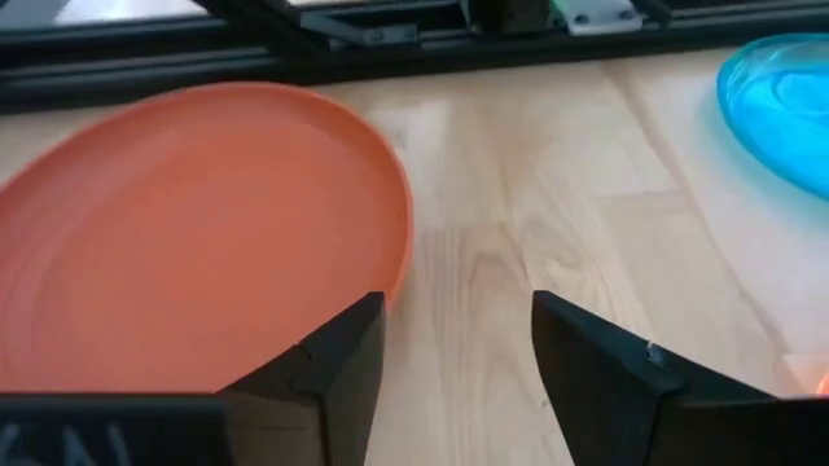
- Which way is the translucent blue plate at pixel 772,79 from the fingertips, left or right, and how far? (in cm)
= right 20.7
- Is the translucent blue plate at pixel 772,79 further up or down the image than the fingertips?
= up
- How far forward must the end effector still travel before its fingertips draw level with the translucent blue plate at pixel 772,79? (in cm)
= 17.5
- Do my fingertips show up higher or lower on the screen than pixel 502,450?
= higher
